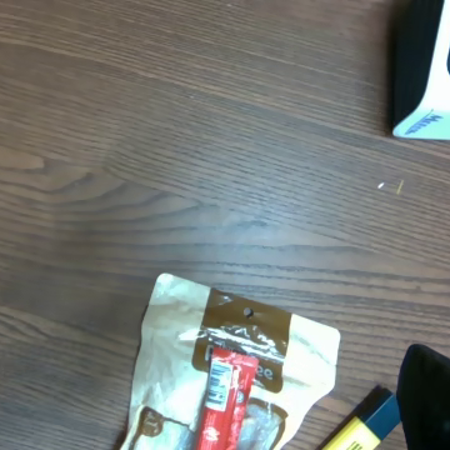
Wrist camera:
### From this vantage point, how far off is the highlighter, in cm?
31.3 centimetres

### Estimate the straight-line distance from the gripper tips to the snack bag located at 200,319. In cm, please.
22.4 centimetres

### Could you work out how far sideways the hand must move to line up with the highlighter, in cm?
right: 15.0 centimetres

### According to the camera on the gripper, do we move up or down to point at the highlighter?
down

